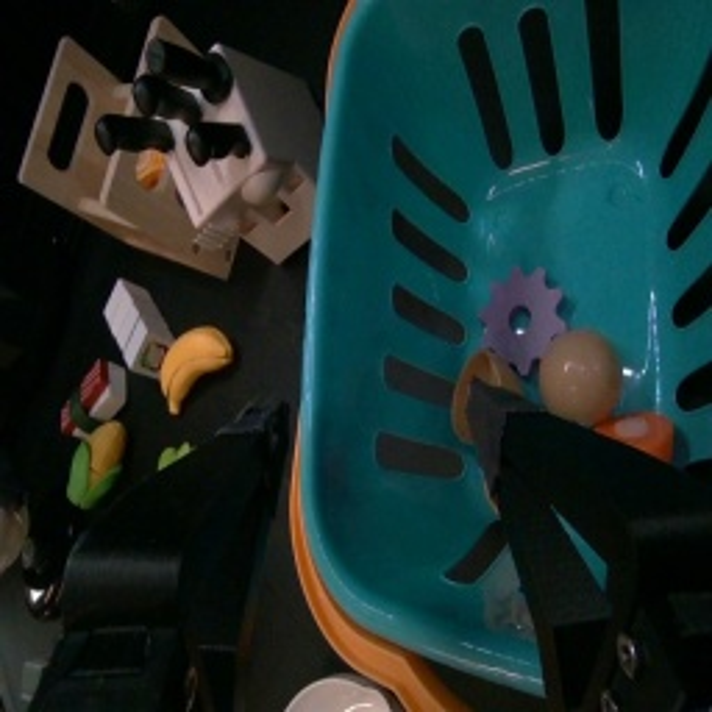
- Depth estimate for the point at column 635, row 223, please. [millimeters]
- That's 242 mm.
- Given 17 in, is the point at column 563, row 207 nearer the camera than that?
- yes
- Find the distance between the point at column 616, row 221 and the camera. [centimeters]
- Somewhere near 24.8 cm.
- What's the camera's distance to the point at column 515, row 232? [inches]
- Close to 10.8 in.
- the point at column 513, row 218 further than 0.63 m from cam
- no
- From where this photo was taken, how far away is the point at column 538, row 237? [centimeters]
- About 26.8 cm.
